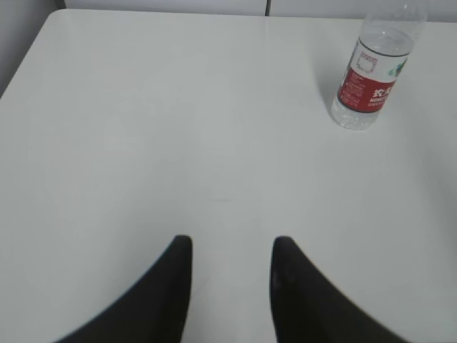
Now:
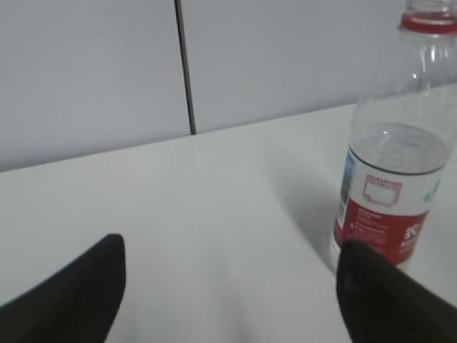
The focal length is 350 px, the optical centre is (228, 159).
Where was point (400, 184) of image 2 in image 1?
[377, 60]
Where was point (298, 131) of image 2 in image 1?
[347, 30]
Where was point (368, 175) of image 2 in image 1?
[362, 52]
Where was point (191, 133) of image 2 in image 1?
[265, 14]
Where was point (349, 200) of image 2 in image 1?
[349, 68]
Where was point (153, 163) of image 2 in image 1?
[234, 30]
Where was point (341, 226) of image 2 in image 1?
[342, 85]
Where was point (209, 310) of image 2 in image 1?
[253, 115]
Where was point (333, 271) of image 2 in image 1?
[330, 115]
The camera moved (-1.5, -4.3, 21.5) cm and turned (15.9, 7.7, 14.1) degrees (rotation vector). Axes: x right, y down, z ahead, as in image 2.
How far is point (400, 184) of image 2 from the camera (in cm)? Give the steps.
Match in image 1: (377, 60)
Lens distortion: small
Without the rotation = (377, 60) rotated by (-15.9, -7.7, -14.1) degrees = (304, 136)
Shift in x = 304 - 400 = -96 px
Pixels from centre = 304 - 228 = 76 px
Depth = (focal length * move right - pixels from centre * move ahead) / shift = (350 * (-1.5) - 76 * 21.5) / (-96) = (-525 - 1634) / (-96) = -2159 / (-96) = 22.5 cm
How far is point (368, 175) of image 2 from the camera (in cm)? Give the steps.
Match in image 1: (362, 52)
Lens distortion: small
Without the rotation = (362, 52) rotated by (-15.9, -7.7, -14.1) degrees = (289, 132)
Shift in x = 289 - 368 = -79 px
Pixels from centre = 289 - 228 = 61 px
Depth = (focal length * move right - pixels from centre * move ahead) / shift = (350 * (-1.5) - 61 * 21.5) / (-79) = (-525 - 1311.5) / (-79) = -1836.5 / (-79) = 23.2 cm
